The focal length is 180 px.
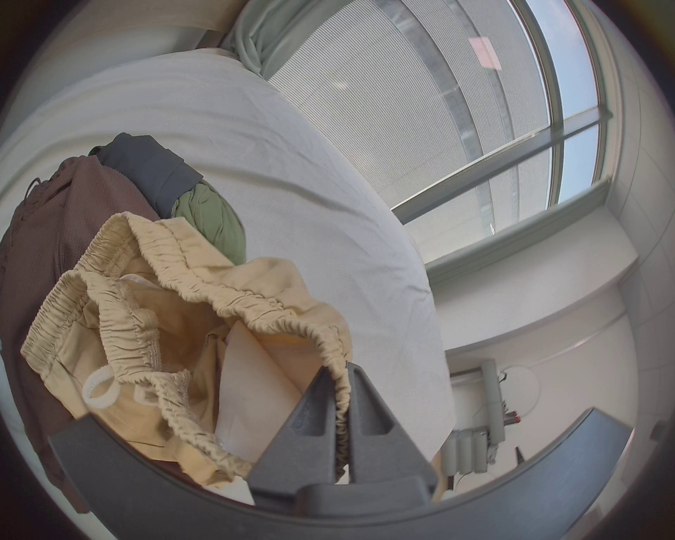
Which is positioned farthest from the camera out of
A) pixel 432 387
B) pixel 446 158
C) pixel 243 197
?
pixel 446 158

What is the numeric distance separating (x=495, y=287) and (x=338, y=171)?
2016 mm

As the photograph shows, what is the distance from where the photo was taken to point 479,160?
103.6 cm

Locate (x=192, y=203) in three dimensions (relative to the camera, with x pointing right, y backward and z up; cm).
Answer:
(-17.7, -17.9, 8.2)

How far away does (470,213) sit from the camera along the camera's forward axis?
52.69 inches

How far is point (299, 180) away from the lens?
454mm

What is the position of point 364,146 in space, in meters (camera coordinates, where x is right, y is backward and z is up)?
(0.174, -1.039, 0.805)

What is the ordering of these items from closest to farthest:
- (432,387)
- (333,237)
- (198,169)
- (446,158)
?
(198,169) → (333,237) → (432,387) → (446,158)

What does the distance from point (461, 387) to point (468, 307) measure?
1120 millimetres

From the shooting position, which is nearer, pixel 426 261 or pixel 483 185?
pixel 483 185

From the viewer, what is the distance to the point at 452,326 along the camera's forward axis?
1789mm

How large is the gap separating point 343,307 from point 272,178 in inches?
13.07

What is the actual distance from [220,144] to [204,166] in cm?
8.6

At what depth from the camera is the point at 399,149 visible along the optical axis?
1052 millimetres

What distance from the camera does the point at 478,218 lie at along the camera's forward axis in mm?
1382

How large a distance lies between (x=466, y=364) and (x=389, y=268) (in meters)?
2.242

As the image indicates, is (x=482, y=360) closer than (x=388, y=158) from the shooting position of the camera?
No

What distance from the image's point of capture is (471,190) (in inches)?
45.67

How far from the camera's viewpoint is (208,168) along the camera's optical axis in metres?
0.247

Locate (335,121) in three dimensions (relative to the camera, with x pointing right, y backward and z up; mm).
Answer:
(-12, -903, 890)

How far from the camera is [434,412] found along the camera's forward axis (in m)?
0.577

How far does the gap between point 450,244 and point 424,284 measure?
78.0 centimetres

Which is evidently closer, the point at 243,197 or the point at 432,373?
the point at 243,197
